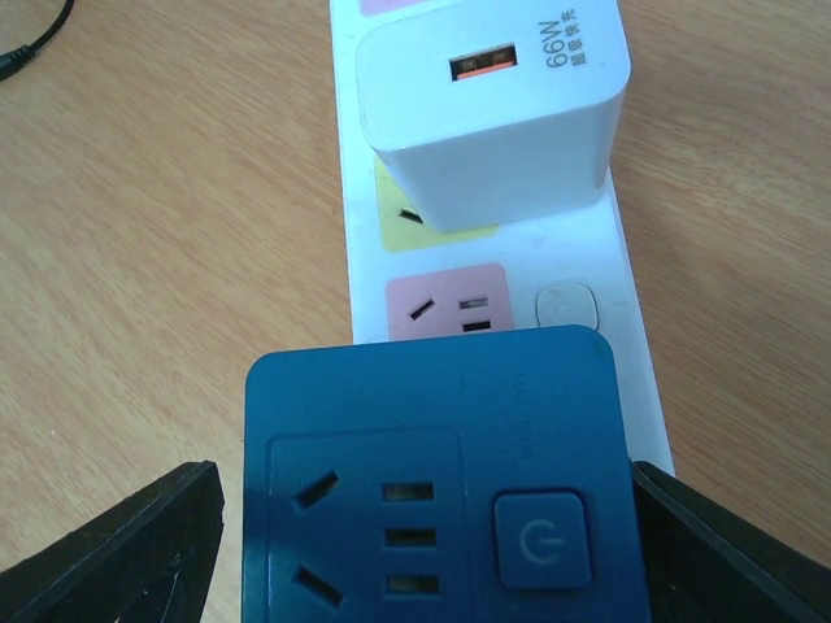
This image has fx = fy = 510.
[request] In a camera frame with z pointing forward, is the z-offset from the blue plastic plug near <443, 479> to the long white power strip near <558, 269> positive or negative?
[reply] Positive
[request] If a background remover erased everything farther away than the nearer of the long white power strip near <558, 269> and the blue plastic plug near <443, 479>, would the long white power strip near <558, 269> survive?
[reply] No
